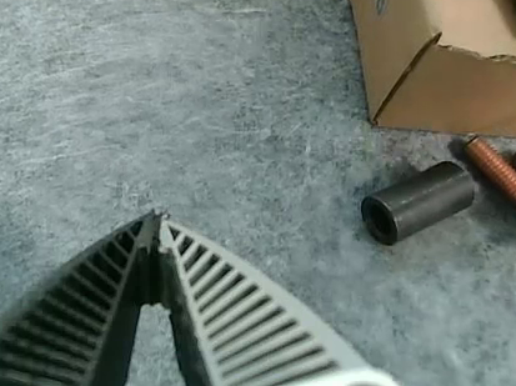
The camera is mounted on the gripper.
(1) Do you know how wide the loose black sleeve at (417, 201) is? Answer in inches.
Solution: 0.7 in
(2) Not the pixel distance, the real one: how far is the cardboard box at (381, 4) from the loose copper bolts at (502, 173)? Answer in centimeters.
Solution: 7.6 cm
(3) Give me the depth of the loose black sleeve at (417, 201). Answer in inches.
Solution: 7.3 in
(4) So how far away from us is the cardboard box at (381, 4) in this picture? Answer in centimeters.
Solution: 21.5 cm
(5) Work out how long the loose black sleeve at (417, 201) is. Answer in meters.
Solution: 0.039 m
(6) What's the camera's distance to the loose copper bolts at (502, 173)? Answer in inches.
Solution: 8.0 in
